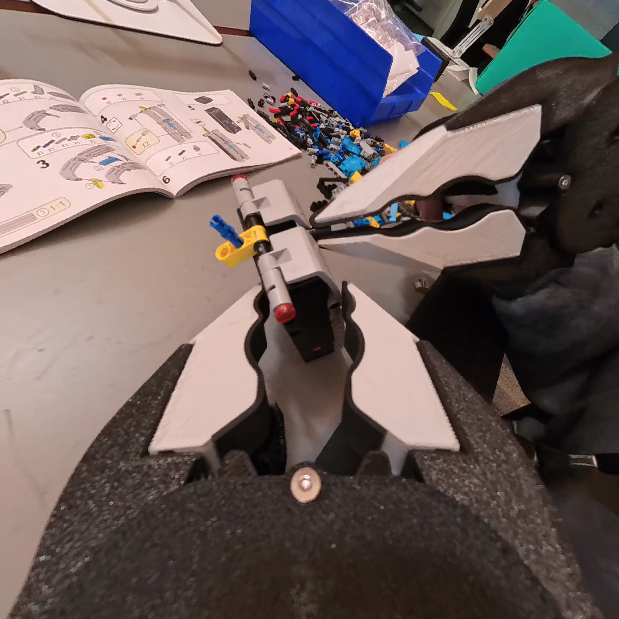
Estimate the distance between the camera and the thin black pin at (327,231).
[1] 12.5 cm
[2] 19.7 cm
[3] 8.0 cm
[4] 5.1 cm
-> [1] 12.5 cm
Camera distance of the yellow connector at (242,251)?
[1] 5.6 cm
[2] 12.0 cm
[3] 25.7 cm
-> [2] 12.0 cm
Not the pixel distance, the real one: how far is the blue pin at (224,230) from the table at (92,318)?
[1] 6.8 cm
[2] 12.0 cm
[3] 21.0 cm
[4] 36.7 cm
-> [2] 12.0 cm
Pick the nearer of the table at (92,318) and the blue bin at (328,50).
[1] the table
[2] the blue bin
-> [1] the table
